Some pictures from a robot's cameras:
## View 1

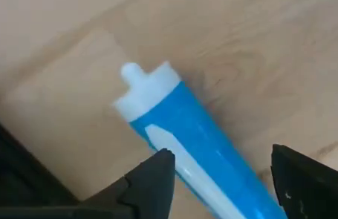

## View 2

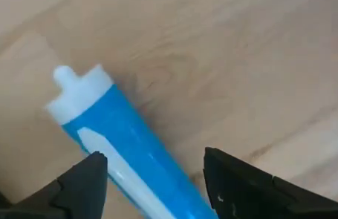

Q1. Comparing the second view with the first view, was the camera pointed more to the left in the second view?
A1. no

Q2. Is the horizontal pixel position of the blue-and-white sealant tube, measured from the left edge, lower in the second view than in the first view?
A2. yes

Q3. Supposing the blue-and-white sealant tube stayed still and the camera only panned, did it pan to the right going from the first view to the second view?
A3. yes

